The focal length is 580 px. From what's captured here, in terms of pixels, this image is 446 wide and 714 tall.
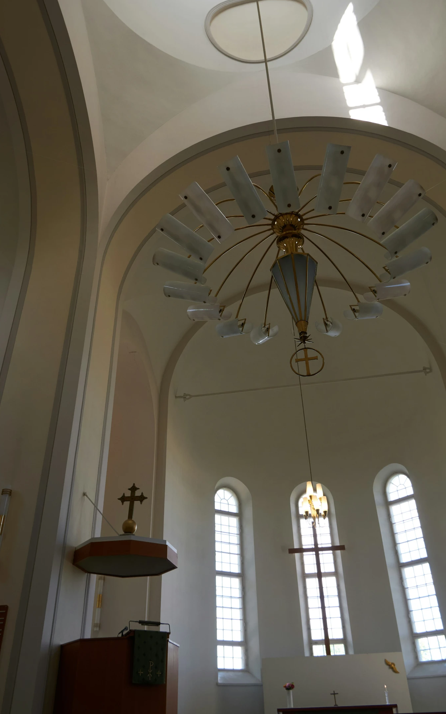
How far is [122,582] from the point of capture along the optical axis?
7854 millimetres

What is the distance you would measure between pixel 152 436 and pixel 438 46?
20.5ft

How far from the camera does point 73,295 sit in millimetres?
5851

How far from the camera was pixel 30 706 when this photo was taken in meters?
4.08

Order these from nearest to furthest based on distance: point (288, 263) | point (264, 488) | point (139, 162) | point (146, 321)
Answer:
point (288, 263) < point (139, 162) < point (146, 321) < point (264, 488)

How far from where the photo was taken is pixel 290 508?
1054cm

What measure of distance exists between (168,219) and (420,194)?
1.84 meters

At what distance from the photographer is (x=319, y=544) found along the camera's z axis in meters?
10.3

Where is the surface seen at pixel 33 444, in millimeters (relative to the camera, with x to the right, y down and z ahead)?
(-1637, 757, 5060)

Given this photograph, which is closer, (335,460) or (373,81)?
(373,81)

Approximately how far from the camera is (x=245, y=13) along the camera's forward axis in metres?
7.53

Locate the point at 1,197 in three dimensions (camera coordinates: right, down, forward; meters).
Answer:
(-2.39, -1.72, 6.26)

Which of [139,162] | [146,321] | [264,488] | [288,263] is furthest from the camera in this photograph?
[264,488]

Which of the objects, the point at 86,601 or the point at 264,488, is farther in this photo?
the point at 264,488

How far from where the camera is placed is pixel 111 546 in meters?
4.68

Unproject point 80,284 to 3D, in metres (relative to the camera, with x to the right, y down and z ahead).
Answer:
(-1.45, -0.74, 5.91)

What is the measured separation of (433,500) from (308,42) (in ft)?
23.4

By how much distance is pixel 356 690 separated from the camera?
816 cm

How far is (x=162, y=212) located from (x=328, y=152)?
342 centimetres

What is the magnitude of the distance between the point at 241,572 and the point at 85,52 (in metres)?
8.25

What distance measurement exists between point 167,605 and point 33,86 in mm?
6508

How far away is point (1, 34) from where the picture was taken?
16.7 feet

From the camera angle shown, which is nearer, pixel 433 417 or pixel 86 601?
pixel 86 601
